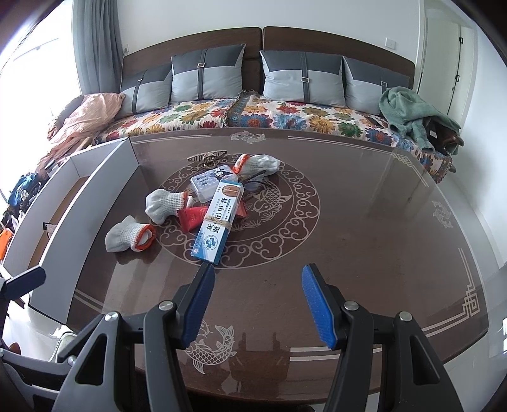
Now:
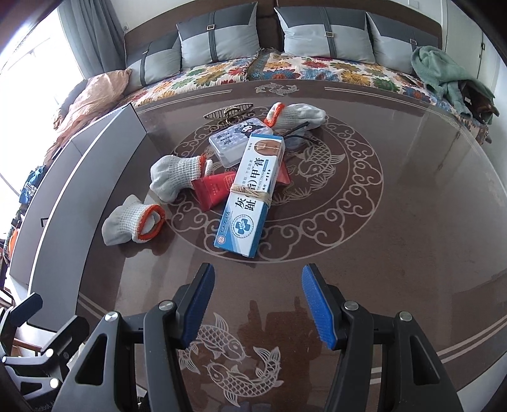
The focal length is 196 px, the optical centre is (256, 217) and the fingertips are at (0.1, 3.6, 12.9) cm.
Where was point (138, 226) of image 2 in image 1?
[136, 239]
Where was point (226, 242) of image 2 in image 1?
[199, 252]
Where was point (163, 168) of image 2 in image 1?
[156, 198]
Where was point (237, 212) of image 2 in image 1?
[207, 233]
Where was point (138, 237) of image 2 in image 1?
[135, 247]
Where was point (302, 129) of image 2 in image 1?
[261, 175]
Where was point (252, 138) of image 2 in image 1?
[221, 183]
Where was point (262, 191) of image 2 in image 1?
[224, 220]
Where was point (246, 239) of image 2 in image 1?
[212, 251]
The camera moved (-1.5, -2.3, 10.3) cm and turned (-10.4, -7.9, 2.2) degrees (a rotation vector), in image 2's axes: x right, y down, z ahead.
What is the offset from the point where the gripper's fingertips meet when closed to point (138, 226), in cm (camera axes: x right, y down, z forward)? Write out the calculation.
Match in image 1: (136, 239)
Lens distortion: too large to triangulate
Depth by eye ≈ 21.2 cm
Right of the camera ≈ -14.8 cm
Down from the camera ≈ 1.1 cm
Offset = (right, down, depth) - fingertips = (-14.8, 1.1, 21.2) - (0.1, 3.6, 12.9) = (-14.9, -2.5, 8.3) cm
If I closed now, would that point be between the fingertips? no
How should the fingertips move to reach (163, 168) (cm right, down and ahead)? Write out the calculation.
Match in image 1: (156, 198)
Lens distortion: too large to triangulate
Depth by eye ≈ 24.8 cm
Right of the camera ≈ -13.3 cm
Down from the camera ≈ -7.0 cm
Offset = (right, down, depth) - fingertips = (-13.3, -7.0, 24.8) - (0.1, 3.6, 12.9) = (-13.4, -10.6, 11.9) cm
If I closed now, would that point be between the fingertips? no
